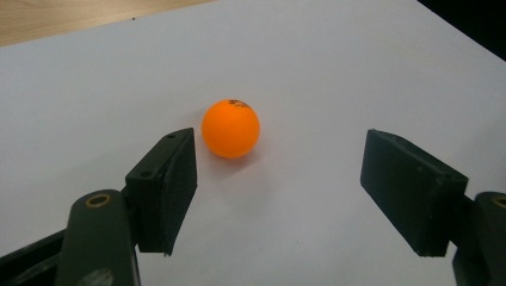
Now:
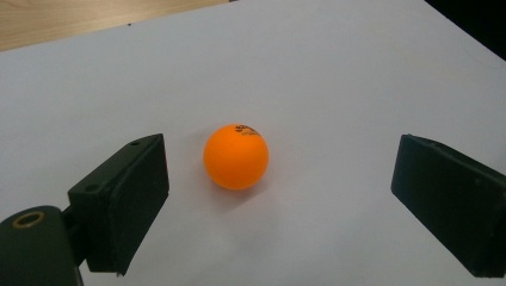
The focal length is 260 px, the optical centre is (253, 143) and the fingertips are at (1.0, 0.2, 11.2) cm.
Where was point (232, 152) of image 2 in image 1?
[226, 123]
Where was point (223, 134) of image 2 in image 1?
[219, 107]
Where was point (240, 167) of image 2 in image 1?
[234, 135]
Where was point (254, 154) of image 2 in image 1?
[246, 124]
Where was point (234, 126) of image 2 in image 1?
[228, 100]
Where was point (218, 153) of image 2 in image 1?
[215, 124]
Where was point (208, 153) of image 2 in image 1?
[205, 125]
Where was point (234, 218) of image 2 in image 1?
[230, 184]
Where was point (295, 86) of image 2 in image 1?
[286, 72]
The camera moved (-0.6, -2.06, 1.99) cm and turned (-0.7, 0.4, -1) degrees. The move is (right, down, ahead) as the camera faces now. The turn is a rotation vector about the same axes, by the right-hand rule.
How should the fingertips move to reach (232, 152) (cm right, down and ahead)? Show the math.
In image 1: (226, 123)
Lens distortion: small
Without the rotation = (226, 123) rotated by (0.7, -0.4, 1) degrees = (225, 119)
Disparity in y = 119 - 152 = -33 px
Pixels from centre = 119 - 143 = -24 px
Depth = (focal length * move down - pixels from centre * move ahead) / disparity = (260 * (-2.06) - (-24) * 1.99) / (-33) = (-535.6 - (-47.76)) / (-33) = -487.84 / (-33) = 14.8 cm
Right of the camera = (x - centre x) * depth / focal length = (232 - 253) * 14.8 / 260 = -1.2 cm
Down from the camera = (y - centre y) * depth / focal length = (152 - 143) * 14.8 / 260 = 0.5 cm
Offset = (right, down, depth) - fingertips = (-1.2, 0.5, 14.8) - (1.0, 0.2, 11.2) = (-2.2, 0.3, 3.6) cm
Is that point where the fingertips would close? no
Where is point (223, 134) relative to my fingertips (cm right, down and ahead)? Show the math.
In image 1: (219, 107)
Lens distortion: small
Without the rotation = (219, 107) rotated by (0.7, -0.4, 1) degrees = (218, 103)
Disparity in y = 103 - 134 = -31 px
Pixels from centre = 103 - 143 = -40 px
Depth = (focal length * move down - pixels from centre * move ahead) / disparity = (260 * (-2.06) - (-40) * 1.99) / (-31) = (-535.6 - (-79.6)) / (-31) = -456 / (-31) = 14.7 cm
Right of the camera = (x - centre x) * depth / focal length = (223 - 253) * 14.7 / 260 = -1.7 cm
Down from the camera = (y - centre y) * depth / focal length = (134 - 143) * 14.7 / 260 = -0.5 cm
Offset = (right, down, depth) - fingertips = (-1.7, -0.5, 14.7) - (1.0, 0.2, 11.2) = (-2.7, -0.7, 3.5) cm
Is that point where the fingertips would close? no
